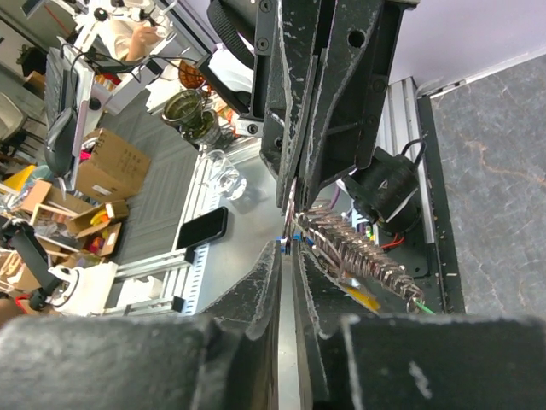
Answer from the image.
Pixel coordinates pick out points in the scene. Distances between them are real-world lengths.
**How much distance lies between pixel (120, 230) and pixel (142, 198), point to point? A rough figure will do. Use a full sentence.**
Measured point to point, pixel (120, 230) and pixel (142, 198) are 1 foot apart.

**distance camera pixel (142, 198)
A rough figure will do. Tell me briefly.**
Pixel (142, 198) sits 9 feet from the camera.

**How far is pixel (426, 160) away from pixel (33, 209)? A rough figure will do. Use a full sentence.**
In the real scene, pixel (426, 160) and pixel (33, 209) are separated by 10 feet, point to point.

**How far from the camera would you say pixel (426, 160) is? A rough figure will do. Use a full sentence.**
Seen from the camera, pixel (426, 160) lies at a depth of 2 feet.

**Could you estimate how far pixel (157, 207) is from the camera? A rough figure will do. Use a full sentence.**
From the viewpoint of this photo, pixel (157, 207) is 9 feet away.

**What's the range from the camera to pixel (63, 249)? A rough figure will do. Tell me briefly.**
Pixel (63, 249) appears at a camera distance of 9 feet.

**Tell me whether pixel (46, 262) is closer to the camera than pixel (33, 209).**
yep

